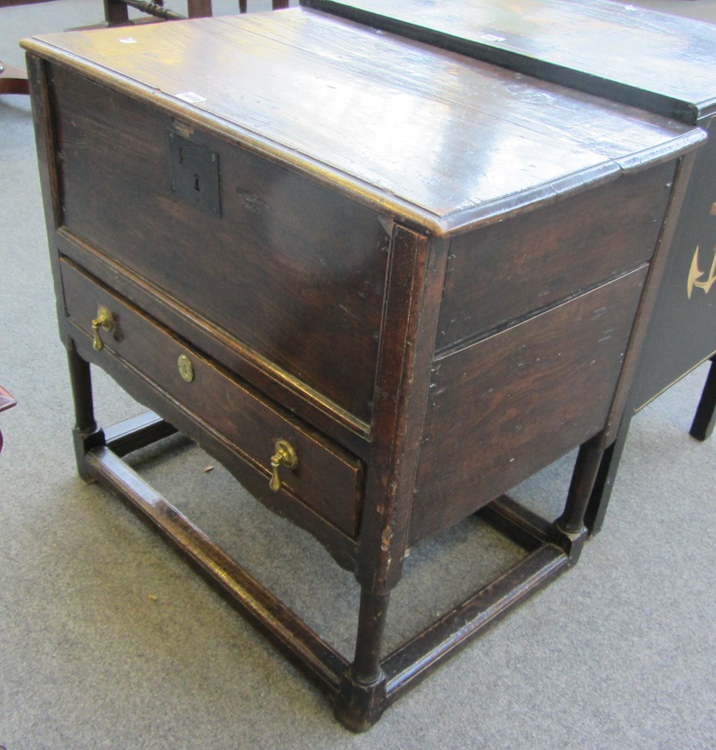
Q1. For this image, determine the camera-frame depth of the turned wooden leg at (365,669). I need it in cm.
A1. 183.3 cm

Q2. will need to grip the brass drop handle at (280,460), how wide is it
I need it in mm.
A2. 33 mm

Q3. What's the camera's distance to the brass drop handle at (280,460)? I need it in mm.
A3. 1719 mm

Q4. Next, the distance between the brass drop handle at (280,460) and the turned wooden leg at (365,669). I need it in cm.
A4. 32.9 cm

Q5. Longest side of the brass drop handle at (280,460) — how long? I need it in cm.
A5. 6.5 cm

